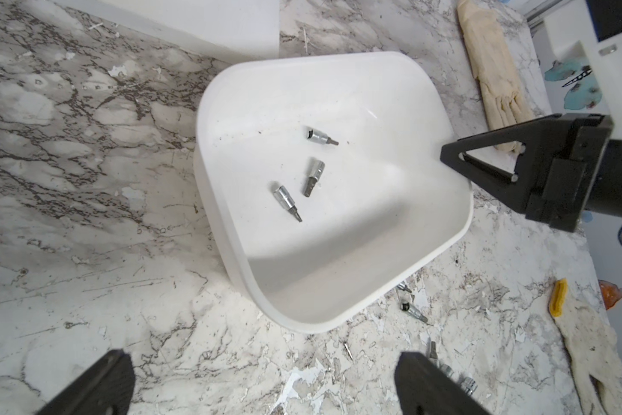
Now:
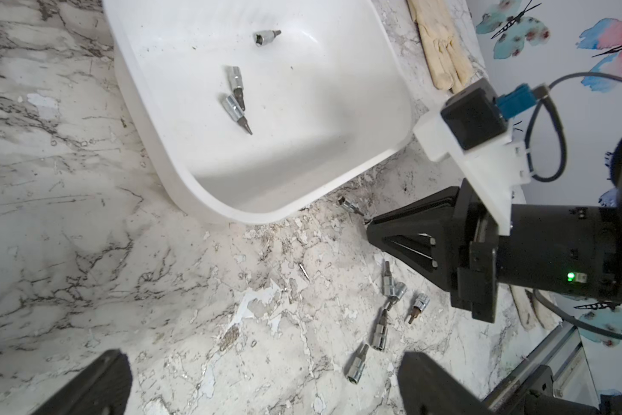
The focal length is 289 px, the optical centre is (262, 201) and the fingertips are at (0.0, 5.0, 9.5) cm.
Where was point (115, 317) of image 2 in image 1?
[178, 393]
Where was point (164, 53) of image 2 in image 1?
[234, 140]
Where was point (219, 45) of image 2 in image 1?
[282, 127]
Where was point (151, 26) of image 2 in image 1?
[225, 119]
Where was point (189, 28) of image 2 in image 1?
[257, 115]
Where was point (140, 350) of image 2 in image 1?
out of view
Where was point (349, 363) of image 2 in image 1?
out of view
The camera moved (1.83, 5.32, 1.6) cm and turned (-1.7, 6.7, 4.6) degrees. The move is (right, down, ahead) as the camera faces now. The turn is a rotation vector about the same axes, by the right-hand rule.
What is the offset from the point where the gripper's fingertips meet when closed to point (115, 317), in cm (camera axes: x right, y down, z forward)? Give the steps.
Match in image 1: (178, 393)
Lens distortion: small
Corrected for the turn = (178, 393) rotated by (1.7, -6.7, -4.6) degrees = (158, 395)
Disparity in y = 395 - 317 = 78 px
Pixels from centre = 395 - 201 = 194 px
Depth = (focal length · move down - pixels from centre · move ahead) / disparity = (289 · 5.32 - 194 · 1.6) / 78 = (1537.48 - 310.4) / 78 = 1227.08 / 78 = 15.7 cm
Right of the camera ≈ -8.0 cm
Down from the camera ≈ 6.0 cm
From the fingertips = (right, down, depth) - fingertips = (-8.0, 6.0, 15.7) - (0.0, 5.0, 9.5) = (-8.0, 1.0, 6.2) cm
Would the fingertips close on that exact spot? no
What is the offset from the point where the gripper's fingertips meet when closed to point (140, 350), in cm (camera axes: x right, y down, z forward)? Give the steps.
Match in image 1: out of view, so can't triangulate
Depth ≈ 17.1 cm
Right of the camera ≈ -7.2 cm
Down from the camera ≈ 8.2 cm
From the fingertips = (right, down, depth) - fingertips = (-7.2, 8.2, 17.1) - (0.0, 5.0, 9.5) = (-7.2, 3.2, 7.6) cm
Would the fingertips close on that exact spot? no
